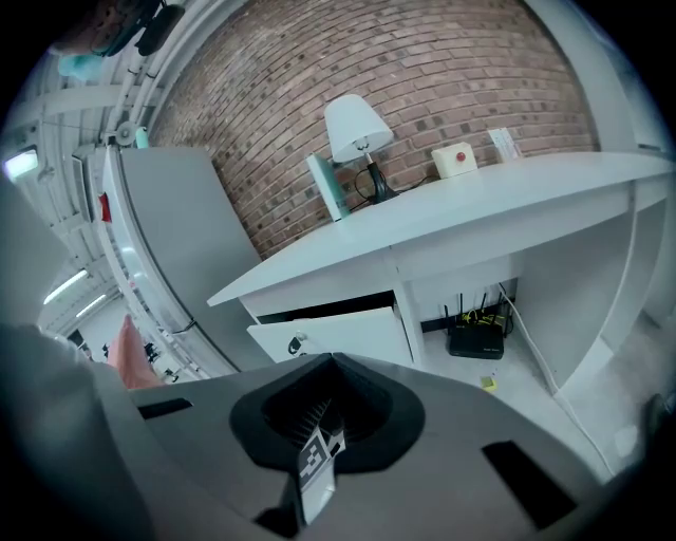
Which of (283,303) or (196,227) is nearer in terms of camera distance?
(283,303)

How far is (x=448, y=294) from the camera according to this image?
0.622m

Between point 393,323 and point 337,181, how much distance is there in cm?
61.0

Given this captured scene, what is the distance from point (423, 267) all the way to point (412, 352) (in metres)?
0.155

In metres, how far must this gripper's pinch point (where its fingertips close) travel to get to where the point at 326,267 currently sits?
0.118

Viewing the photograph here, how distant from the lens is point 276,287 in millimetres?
255

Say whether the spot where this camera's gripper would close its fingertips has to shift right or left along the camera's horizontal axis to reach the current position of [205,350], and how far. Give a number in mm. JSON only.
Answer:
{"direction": "left", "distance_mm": 472}

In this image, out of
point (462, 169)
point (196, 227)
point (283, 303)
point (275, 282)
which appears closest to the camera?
point (275, 282)

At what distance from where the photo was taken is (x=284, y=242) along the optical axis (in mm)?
818

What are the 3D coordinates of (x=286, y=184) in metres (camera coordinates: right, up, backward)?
(-0.234, 0.413, -0.668)

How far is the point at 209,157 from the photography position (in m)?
0.615

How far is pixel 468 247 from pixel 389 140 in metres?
0.490

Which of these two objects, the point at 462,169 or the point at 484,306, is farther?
the point at 484,306

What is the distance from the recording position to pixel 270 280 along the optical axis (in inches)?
6.72

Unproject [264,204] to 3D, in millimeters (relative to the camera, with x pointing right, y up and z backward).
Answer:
(-373, 353, -743)

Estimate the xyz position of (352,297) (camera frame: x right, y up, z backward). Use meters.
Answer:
(0.021, -0.035, -0.222)

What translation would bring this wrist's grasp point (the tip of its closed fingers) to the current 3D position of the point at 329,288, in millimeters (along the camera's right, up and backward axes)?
(-5, 30, -118)

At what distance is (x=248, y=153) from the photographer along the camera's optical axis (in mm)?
629

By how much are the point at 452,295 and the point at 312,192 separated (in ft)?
2.596

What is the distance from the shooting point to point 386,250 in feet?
0.578

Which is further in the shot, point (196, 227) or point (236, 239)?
point (236, 239)

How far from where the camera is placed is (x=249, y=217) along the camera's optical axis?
2.621 ft

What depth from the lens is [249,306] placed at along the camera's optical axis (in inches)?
12.17

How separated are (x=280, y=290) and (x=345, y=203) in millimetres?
497

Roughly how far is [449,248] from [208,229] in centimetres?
82.9

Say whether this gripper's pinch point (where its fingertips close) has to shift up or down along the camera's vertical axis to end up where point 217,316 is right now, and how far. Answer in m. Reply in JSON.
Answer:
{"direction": "down", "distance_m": 0.119}

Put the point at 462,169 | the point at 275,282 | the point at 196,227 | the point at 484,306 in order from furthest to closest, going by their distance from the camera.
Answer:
1. the point at 484,306
2. the point at 196,227
3. the point at 462,169
4. the point at 275,282
